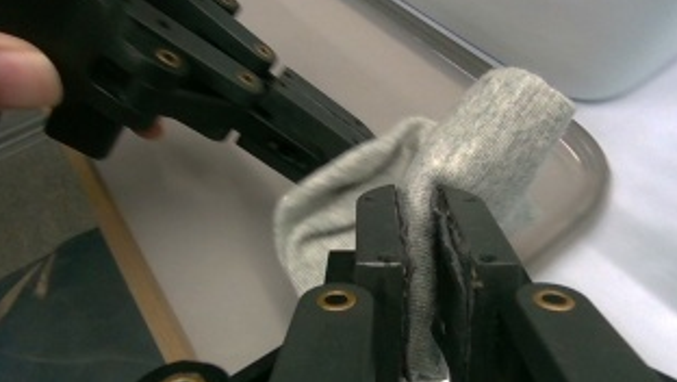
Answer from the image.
### Distance from camera: which is greater, pixel (497, 9) or pixel (396, 168)?
pixel (497, 9)

### Which has the larger distance to the camera, pixel (131, 11) or pixel (471, 124)?
pixel (131, 11)

### From the camera, how far is pixel (181, 192) (centimetres)?
18.7 centimeters

### How far away from the viewer does pixel (565, 198) sit (centimetres)?
16.6 centimeters

